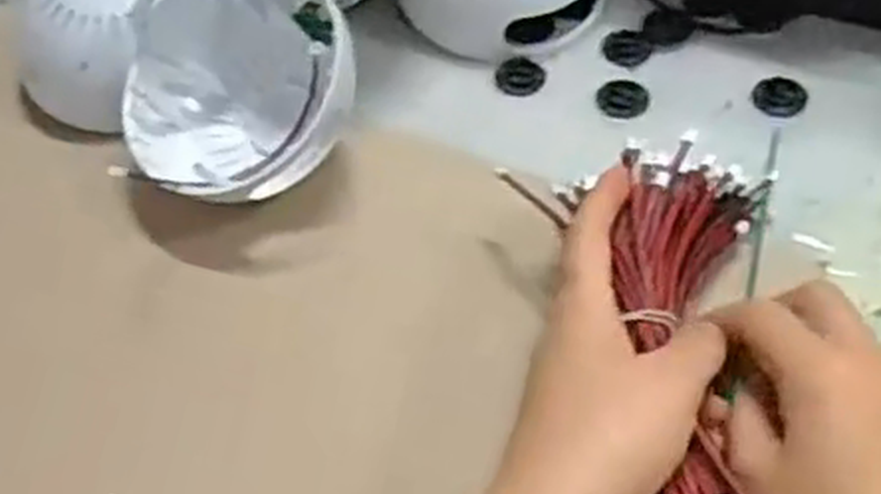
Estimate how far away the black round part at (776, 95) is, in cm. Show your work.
Edges: (751, 97), (808, 97)
Actual size ≈ 2.8 cm
Apparent size = 808 − 751 = 57 px
Focal length ≈ 1130 px
Distance from the camera = focal length × actual size / apparent size = 1130 × 2.8 / 57 = 55.5 cm
